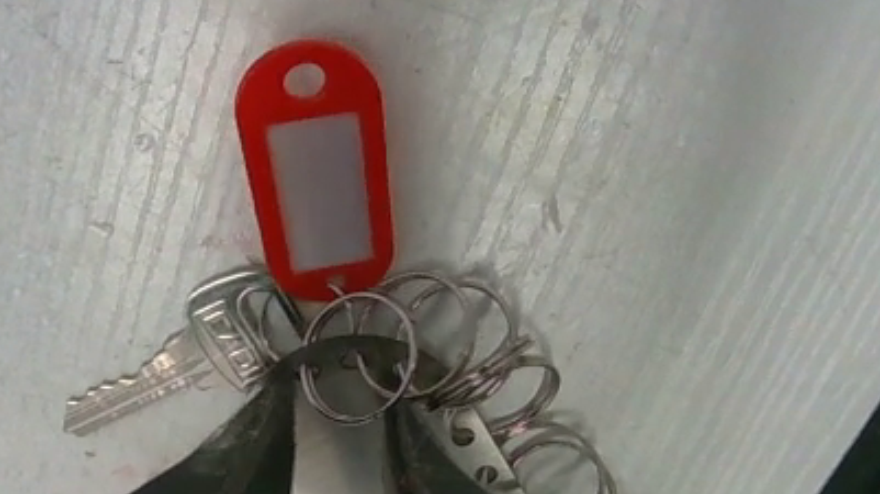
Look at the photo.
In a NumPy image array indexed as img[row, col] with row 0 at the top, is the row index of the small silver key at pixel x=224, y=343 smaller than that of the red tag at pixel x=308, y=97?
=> No
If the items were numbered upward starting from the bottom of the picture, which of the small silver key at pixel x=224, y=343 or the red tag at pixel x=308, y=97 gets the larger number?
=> The red tag
